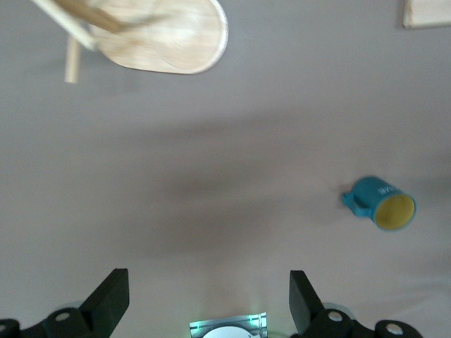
Q: Based on this wrist cam shot, is the wooden cutting board @ (179, 36) left of where the TCP is now? Reply YES or NO.
A: YES
Q: How far in front of the end effector tip, along its axis, is the wooden cutting board @ (179, 36)? (Unit: millimetres) Tell me briefly.
A: Something like 311 mm.
Q: Is the cup @ (373, 198) right of the gripper or left of it? Answer in a sentence.
A: That's right.
Q: Where is the wooden cutting board @ (179, 36) vertically relative to where my hand is pointing, in the wrist camera image? (Unit: millimetres) Answer in a sentence.
A: Go 261 mm up.
